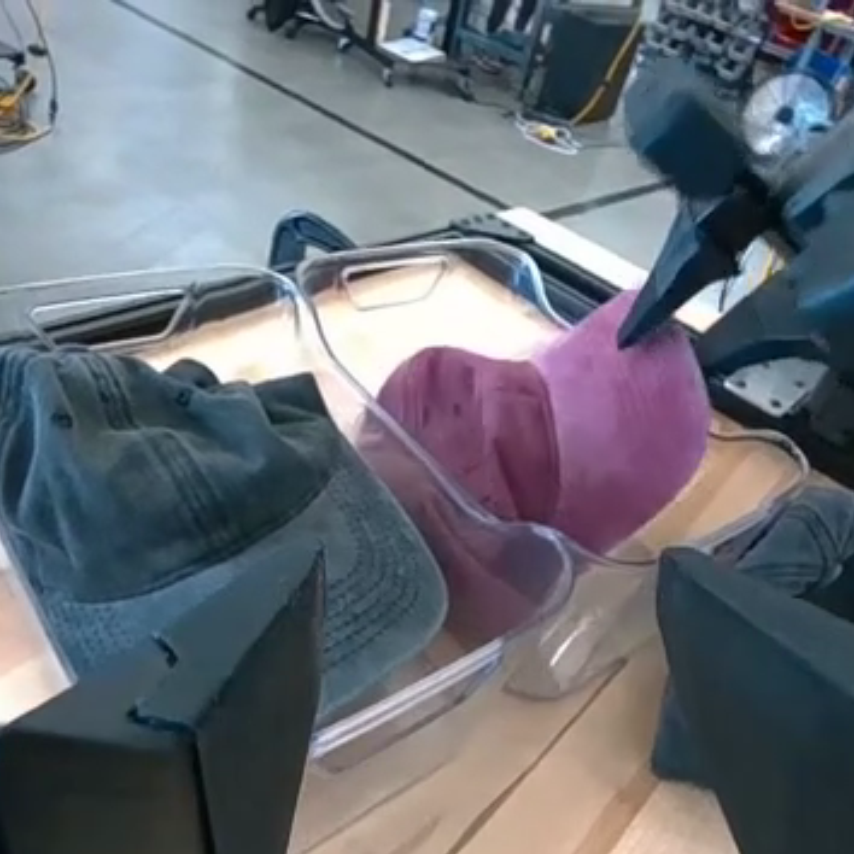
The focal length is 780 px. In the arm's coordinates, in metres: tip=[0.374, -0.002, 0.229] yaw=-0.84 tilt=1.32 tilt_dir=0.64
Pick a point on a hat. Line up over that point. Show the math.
Hat: at (160, 474)
Spot straight below the gripper: below the image
Offset right in the image: about -0.076 m
Offset up in the image: about 0.159 m
Image right, in the arm's axes = (cos(yaw), sin(yaw)) = (cos(-0.84), sin(-0.84)) = (0.667, -0.745)
Image up, in the arm's axes = (-sin(yaw), cos(yaw)) = (0.745, 0.667)
Move = offset right * image right + offset up * image up = -0.076 * (0.667, -0.745) + 0.159 * (0.745, 0.667) = (0.068, 0.163) m
Goal = tip + move = (0.374, -0.002) + (0.068, 0.163) = (0.442, 0.161) m
Distance to move = sqrt(0.068^2 + 0.163^2) = 0.177 m
Lined up before the move (within 0.02 m)? 0.177 >= 0.02, so no
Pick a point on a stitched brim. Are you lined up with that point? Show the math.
Stitched brim: at (384, 587)
Spot straight below the gripper: below the image
Offset right in the image: about 0.018 m
Offset up in the image: about 0.143 m
Image right, in the arm's axes = (cos(yaw), sin(yaw)) = (cos(-0.84), sin(-0.84)) = (0.667, -0.745)
Image up, in the arm's axes = (-sin(yaw), cos(yaw)) = (0.745, 0.667)
Move = offset right * image right + offset up * image up = 0.018 * (0.667, -0.745) + 0.143 * (0.745, 0.667) = (0.119, 0.082) m
Goal = tip + move = (0.374, -0.002) + (0.119, 0.082) = (0.493, 0.080) m
Distance to move = sqrt(0.119^2 + 0.082^2) = 0.145 m
Lined up (within 0.02 m)? 0.145 >= 0.02, so no
